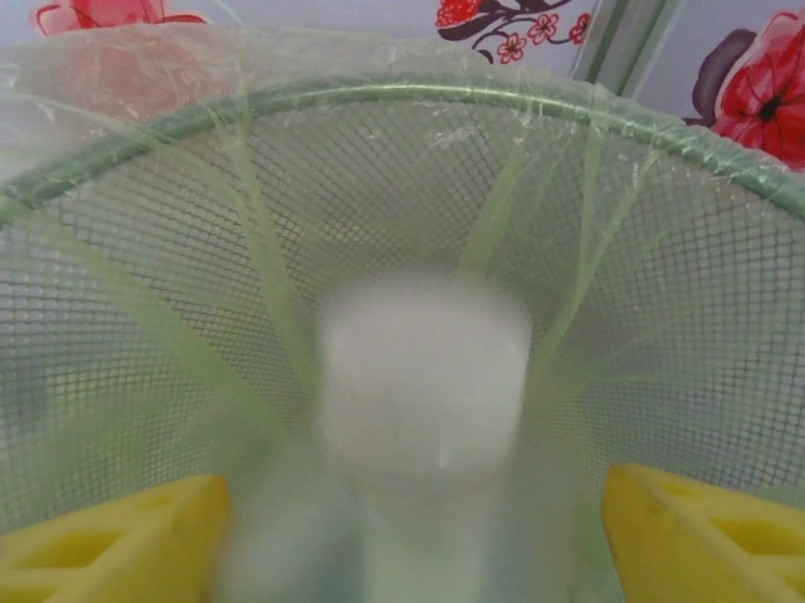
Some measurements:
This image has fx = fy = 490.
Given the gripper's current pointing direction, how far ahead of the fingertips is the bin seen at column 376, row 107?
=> 8.1 cm
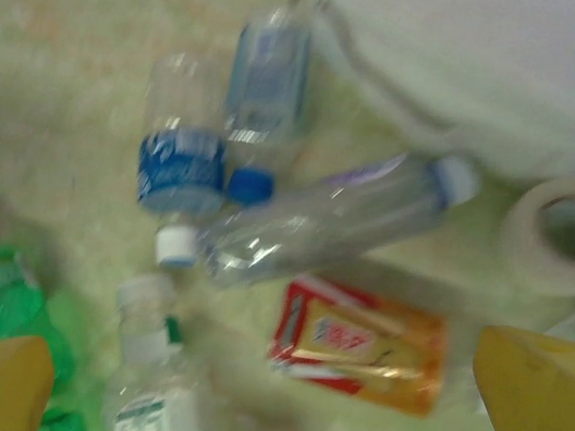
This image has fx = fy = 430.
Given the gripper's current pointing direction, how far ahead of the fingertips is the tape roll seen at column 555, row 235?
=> 16.9 cm
